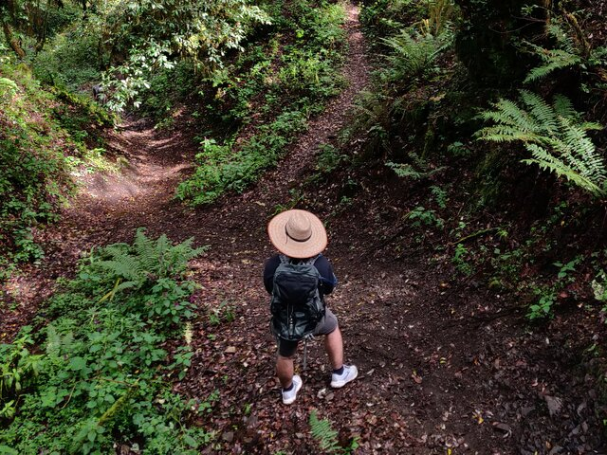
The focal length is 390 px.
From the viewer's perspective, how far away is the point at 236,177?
10.9 meters

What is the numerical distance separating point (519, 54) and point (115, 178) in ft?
35.8

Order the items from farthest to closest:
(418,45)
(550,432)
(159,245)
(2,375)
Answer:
1. (418,45)
2. (159,245)
3. (2,375)
4. (550,432)

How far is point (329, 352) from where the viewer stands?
4007 mm

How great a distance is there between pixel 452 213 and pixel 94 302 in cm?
591

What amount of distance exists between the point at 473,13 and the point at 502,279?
4.40 metres

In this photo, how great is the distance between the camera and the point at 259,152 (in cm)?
1151

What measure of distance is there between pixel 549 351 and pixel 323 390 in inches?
90.7

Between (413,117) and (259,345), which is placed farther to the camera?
(413,117)

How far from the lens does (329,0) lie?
17.5 m

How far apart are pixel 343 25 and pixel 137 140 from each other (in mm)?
9816

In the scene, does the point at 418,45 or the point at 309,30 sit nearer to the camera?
the point at 418,45

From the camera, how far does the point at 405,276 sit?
5736mm

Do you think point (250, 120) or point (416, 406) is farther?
point (250, 120)

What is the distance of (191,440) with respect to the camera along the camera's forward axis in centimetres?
398

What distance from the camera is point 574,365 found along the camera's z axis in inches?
136

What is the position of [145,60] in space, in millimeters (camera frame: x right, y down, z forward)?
(-4282, -4543, 10572)

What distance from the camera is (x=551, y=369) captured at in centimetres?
357

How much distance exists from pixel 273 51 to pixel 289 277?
1402 cm

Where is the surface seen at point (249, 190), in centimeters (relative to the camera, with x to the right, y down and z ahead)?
(-144, -101, 1044)

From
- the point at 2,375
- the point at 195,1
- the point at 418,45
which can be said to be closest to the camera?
the point at 2,375

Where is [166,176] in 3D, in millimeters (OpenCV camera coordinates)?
(-4566, -1692, 12976)

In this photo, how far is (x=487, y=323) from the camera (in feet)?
14.0
